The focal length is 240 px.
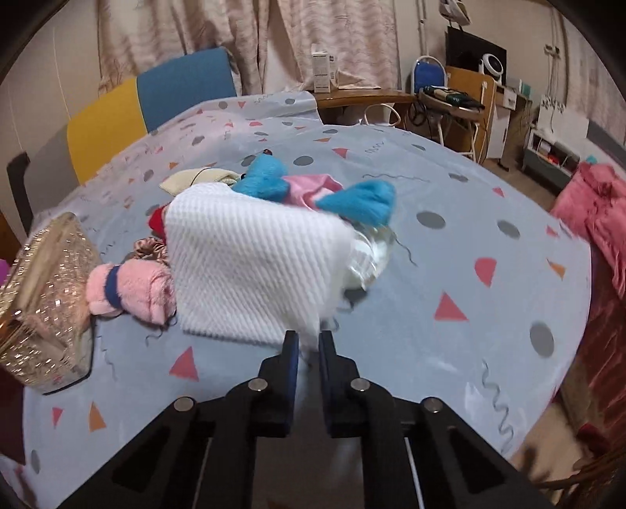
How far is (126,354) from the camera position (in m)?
0.153

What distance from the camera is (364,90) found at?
2.835ft

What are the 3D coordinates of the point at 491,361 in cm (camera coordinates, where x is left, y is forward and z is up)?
(-12.3, 11.8, -5.8)

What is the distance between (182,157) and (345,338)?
18.76 inches

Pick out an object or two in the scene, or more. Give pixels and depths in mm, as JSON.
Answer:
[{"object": "cream rolled cloth", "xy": [188, 179], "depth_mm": 233}, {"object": "scrunchie", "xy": [151, 248], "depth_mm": 215}, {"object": "white waffle cloth", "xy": [250, 266], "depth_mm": 130}, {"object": "pink rolled towel", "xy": [133, 290], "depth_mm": 151}, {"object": "blue plush toy", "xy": [266, 178], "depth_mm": 189}]

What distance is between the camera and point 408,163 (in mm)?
313

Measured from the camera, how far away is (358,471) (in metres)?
0.092

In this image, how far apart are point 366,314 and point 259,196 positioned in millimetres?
120

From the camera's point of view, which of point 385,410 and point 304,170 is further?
point 304,170

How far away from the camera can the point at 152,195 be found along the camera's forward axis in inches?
13.82

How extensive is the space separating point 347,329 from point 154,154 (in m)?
0.606

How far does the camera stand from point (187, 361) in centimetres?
14.7

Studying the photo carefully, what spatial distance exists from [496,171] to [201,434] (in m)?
2.206

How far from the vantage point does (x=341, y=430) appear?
0.215 ft

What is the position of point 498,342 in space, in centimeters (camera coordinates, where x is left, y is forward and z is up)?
(-13.5, 12.5, -4.8)

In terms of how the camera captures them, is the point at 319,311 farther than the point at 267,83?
No

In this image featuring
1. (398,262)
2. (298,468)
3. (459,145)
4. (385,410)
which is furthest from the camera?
(459,145)

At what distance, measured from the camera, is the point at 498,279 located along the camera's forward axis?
0.524 ft
